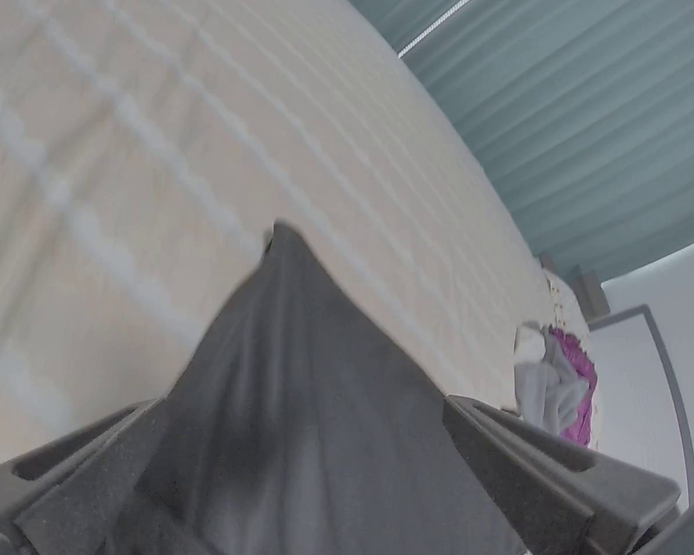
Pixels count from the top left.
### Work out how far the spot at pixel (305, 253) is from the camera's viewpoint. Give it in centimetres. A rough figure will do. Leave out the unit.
24

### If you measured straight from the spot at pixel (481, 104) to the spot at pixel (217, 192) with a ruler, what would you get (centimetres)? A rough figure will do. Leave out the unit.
153

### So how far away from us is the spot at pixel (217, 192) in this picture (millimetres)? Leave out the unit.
198

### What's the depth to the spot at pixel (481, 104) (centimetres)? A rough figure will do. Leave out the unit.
128

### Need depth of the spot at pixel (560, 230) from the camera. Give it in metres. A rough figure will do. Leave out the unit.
1.56

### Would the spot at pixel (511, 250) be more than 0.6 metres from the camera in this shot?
Yes

